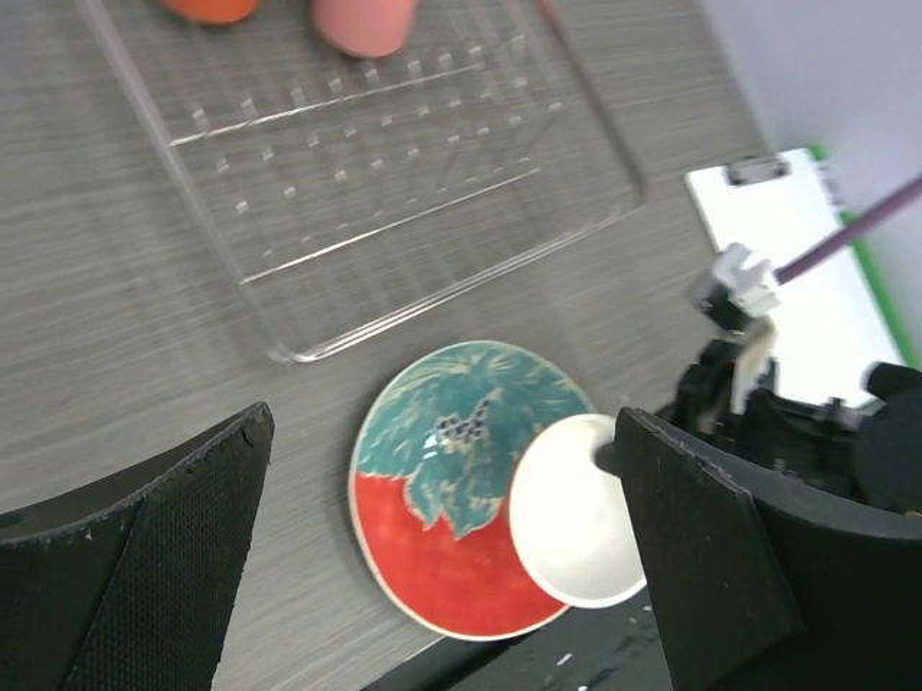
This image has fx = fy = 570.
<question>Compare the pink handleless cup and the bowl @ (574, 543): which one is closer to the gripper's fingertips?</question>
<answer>The bowl.</answer>
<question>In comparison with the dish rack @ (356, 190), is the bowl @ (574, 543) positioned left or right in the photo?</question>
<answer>Right.</answer>
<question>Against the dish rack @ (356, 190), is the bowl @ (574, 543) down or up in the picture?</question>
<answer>Down.</answer>
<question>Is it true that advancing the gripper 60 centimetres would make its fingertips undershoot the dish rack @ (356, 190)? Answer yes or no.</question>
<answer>No.</answer>
